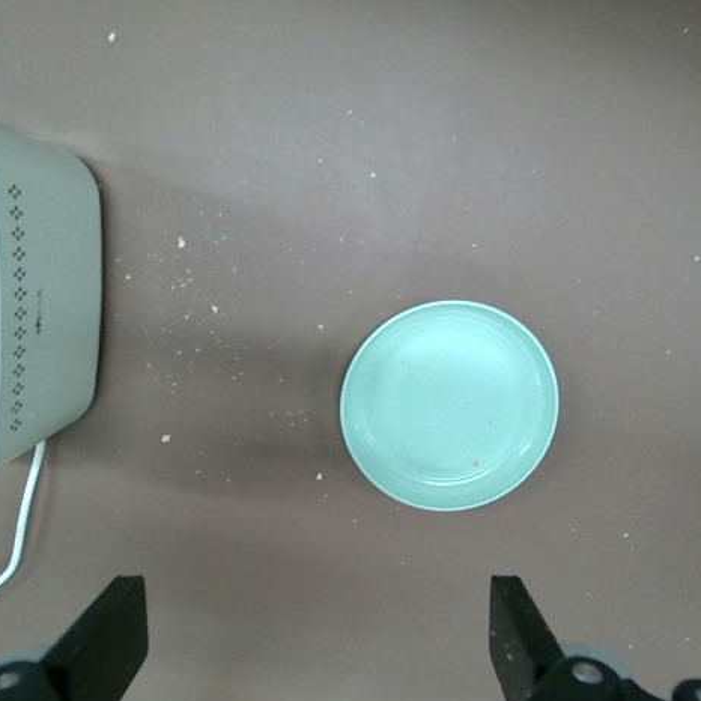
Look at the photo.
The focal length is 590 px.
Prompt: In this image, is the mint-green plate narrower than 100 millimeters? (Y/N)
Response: N

